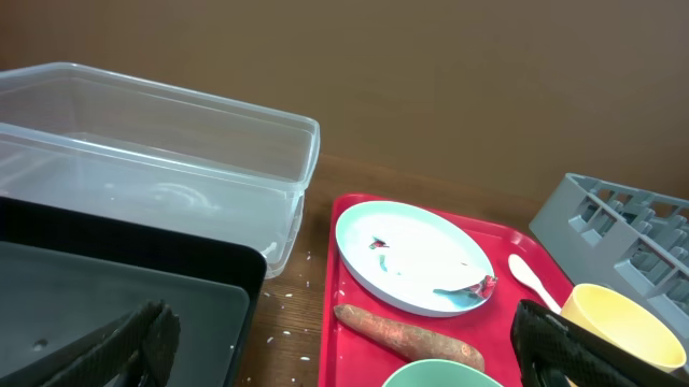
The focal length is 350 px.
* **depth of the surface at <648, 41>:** 533 mm
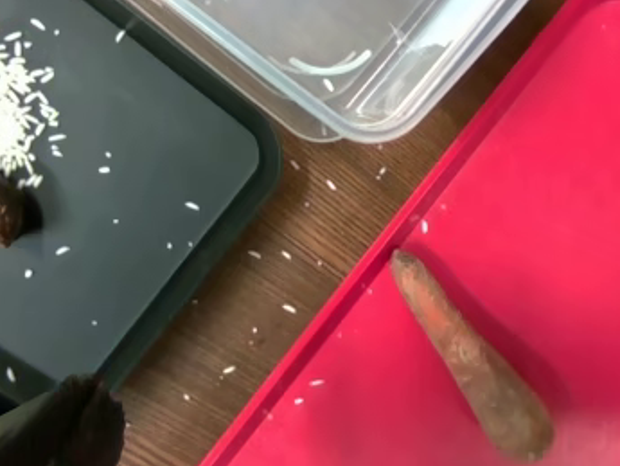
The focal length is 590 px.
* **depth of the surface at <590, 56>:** 283 mm
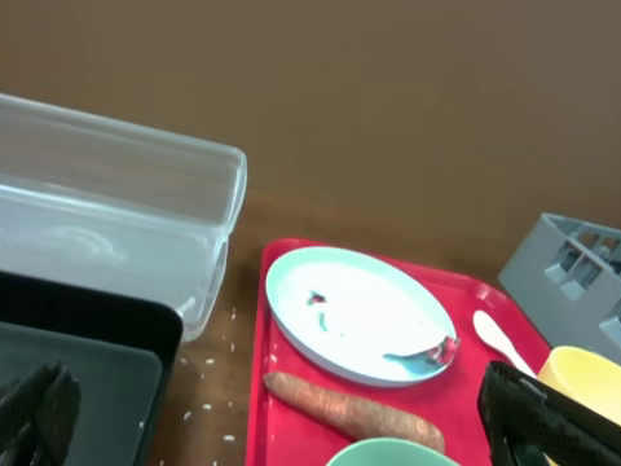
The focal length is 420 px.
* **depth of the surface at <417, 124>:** 595 mm
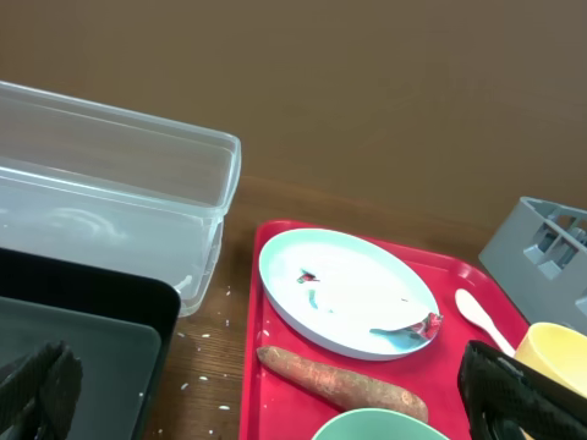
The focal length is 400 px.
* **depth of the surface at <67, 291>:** 293 mm
